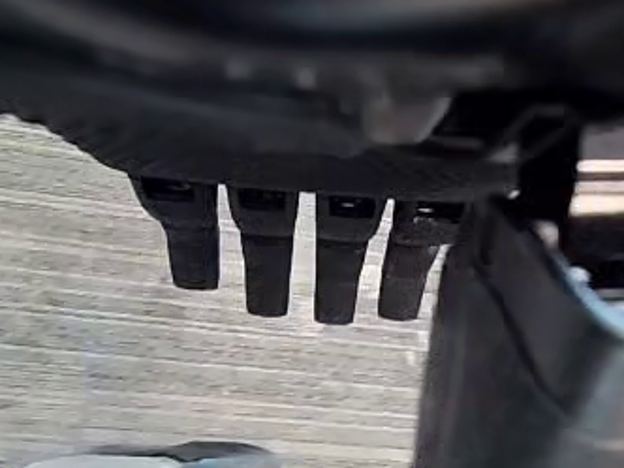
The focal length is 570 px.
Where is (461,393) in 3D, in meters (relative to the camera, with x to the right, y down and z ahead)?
(0.018, 0.019, 0.065)

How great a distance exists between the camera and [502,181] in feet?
0.233

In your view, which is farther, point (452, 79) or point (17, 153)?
point (17, 153)

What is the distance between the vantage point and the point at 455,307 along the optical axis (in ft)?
0.220

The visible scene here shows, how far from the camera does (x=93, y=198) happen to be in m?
0.648

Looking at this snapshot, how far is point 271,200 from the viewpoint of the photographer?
13.2cm

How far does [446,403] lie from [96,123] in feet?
0.175

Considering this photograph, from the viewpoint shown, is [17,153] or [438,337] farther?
[17,153]

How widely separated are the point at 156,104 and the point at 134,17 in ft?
0.036

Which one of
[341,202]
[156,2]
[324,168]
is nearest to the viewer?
[156,2]

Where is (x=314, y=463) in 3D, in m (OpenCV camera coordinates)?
(0.001, 0.244, 0.580)

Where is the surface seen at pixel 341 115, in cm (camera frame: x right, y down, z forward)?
(0.3, -1.2, 6.4)

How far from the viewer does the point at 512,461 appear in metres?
0.058

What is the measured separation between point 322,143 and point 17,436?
0.617m

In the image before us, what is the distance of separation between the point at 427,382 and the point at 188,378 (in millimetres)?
559

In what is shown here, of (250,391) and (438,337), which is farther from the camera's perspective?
(250,391)

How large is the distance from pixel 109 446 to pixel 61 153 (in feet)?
1.044

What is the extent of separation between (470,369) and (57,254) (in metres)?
0.630

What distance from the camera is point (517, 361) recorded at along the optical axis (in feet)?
0.187

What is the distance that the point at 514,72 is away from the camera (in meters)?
0.056

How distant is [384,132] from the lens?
0.066m

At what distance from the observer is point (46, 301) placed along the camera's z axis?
609mm

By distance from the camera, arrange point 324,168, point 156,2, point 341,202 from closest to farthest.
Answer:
point 156,2
point 324,168
point 341,202
